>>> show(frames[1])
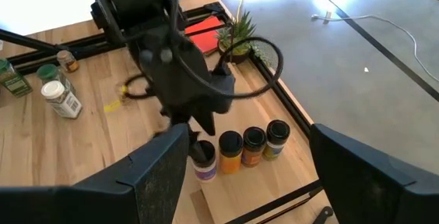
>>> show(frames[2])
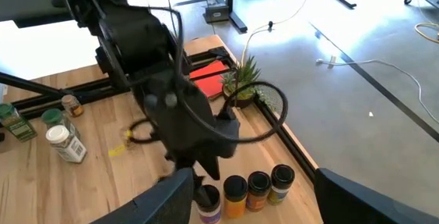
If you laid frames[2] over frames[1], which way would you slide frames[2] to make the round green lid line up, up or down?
up
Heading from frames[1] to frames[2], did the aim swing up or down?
up
